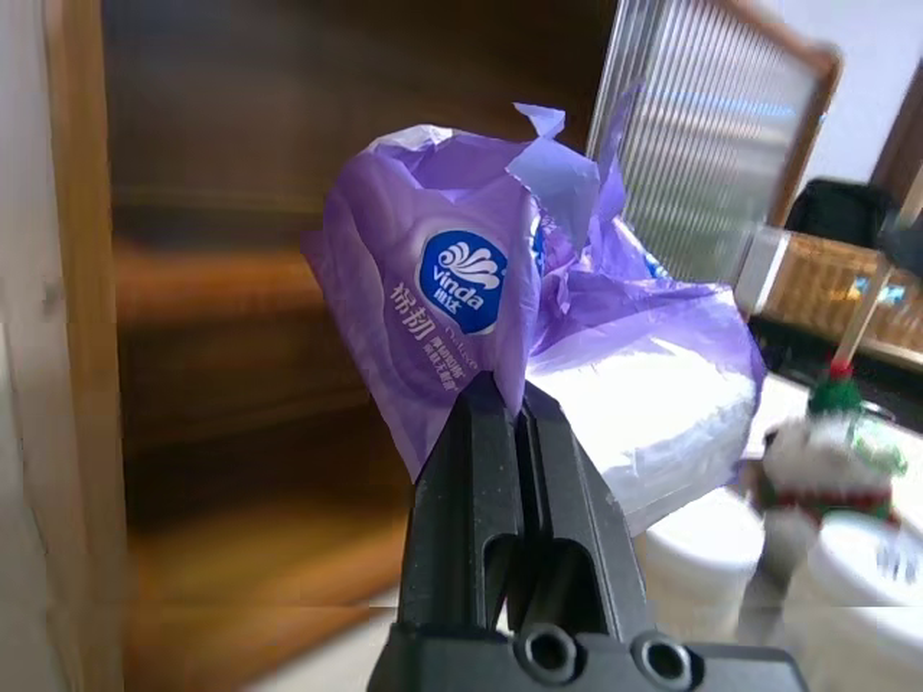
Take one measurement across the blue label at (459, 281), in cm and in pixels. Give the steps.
Physical size ≈ 1.8 cm
Edge pixels: (453, 319), (469, 233)
Apparent size = √((469 - 453)² + (319 - 233)²) = 87 px
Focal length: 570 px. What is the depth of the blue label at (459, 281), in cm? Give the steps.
Depth = focal length · physical size / apparent size = 570 · 1.8 / 87 = 11.8 cm
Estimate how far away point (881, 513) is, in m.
0.33
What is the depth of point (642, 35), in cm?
27.5
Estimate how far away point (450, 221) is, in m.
0.12
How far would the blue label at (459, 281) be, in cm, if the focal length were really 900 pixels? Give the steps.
Depth = focal length · physical size / apparent size = 900 · 1.8 / 87 = 18.6 cm
